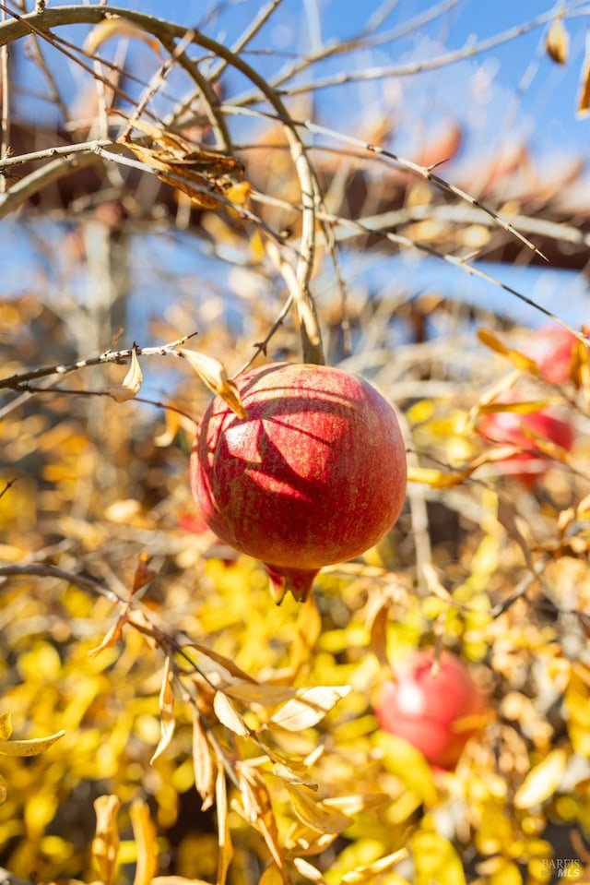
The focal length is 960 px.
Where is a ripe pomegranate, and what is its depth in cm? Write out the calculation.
Position in the image: (300, 470)
Opposite edges: (275, 595), (337, 370)
Apparent size = √((337 - 275)² + (595 - 370)²) = 233 px
Actual size ≈ 9.2 cm
Depth = focal length · actual size / apparent size = 960 · 9.2 / 233 = 37.9 cm
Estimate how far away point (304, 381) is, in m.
0.38
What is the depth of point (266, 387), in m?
0.39
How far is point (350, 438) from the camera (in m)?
0.38
